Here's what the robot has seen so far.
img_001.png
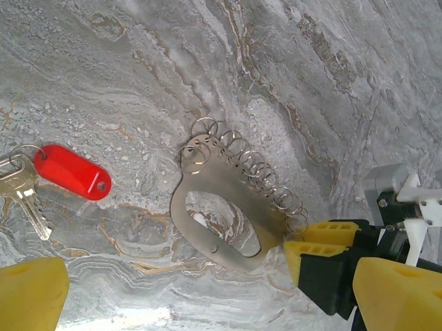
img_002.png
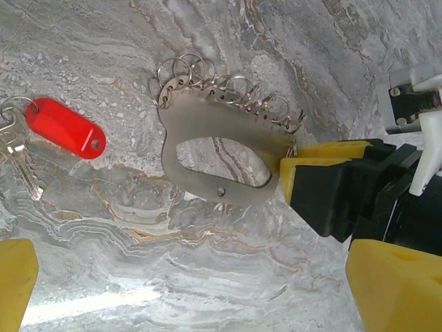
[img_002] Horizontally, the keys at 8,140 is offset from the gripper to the left.
